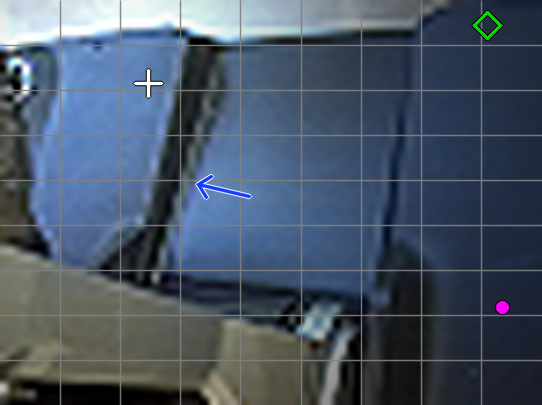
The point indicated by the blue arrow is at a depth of 21.1 inches.
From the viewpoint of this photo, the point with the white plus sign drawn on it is 22.0 inches away.
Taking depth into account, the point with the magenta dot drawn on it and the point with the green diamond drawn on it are 7.7 inches apart.
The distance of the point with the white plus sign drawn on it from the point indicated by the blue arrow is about 3.9 inches.
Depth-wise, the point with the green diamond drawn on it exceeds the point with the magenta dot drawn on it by 2.7 inches.
